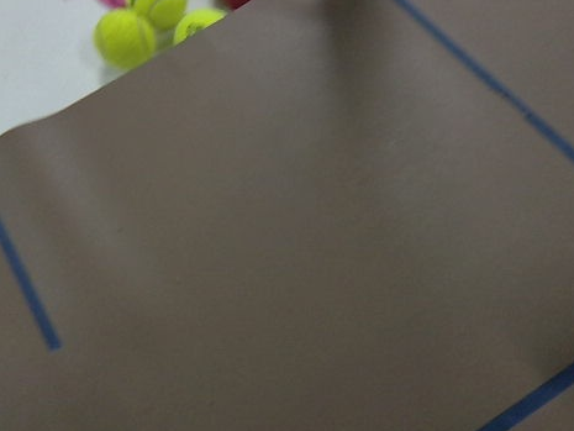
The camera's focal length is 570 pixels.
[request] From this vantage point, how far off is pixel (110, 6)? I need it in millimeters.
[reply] Roughly 645 mm.
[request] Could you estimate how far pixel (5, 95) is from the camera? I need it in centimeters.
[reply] Roughly 60 cm.
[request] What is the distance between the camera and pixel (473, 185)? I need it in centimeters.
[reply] Roughly 40 cm.
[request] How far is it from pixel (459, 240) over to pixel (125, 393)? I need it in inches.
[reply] Roughly 10 in.
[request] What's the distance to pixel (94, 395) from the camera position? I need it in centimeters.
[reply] Roughly 38 cm.
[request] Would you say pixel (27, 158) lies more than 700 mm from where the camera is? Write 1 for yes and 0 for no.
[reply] 0
